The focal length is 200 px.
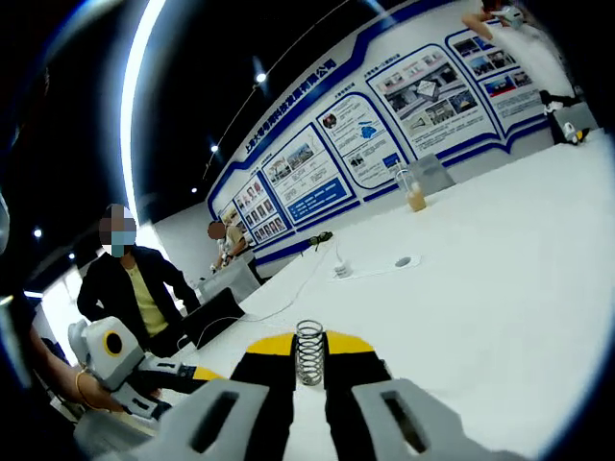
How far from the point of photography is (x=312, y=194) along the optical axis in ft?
8.847

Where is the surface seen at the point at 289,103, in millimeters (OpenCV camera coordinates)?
(-277, -1730, 2184)

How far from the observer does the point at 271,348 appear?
0.265 feet

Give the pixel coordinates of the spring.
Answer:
(308, 352)

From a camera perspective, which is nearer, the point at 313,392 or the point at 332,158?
the point at 313,392

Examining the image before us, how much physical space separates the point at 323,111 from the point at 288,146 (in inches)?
28.02

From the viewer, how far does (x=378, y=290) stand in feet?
1.290

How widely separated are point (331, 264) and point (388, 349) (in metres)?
0.481

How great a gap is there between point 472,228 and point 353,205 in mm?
2100

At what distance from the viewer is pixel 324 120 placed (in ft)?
6.810

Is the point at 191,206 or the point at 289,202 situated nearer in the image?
the point at 289,202

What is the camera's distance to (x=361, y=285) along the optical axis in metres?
0.453

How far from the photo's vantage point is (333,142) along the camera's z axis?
2.162 metres

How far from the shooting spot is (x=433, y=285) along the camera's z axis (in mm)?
298

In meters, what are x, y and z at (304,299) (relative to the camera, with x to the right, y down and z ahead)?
(-0.020, 0.174, 0.551)

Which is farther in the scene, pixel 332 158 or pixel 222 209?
pixel 222 209

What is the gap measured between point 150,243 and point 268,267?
9.411ft

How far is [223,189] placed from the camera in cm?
390.0
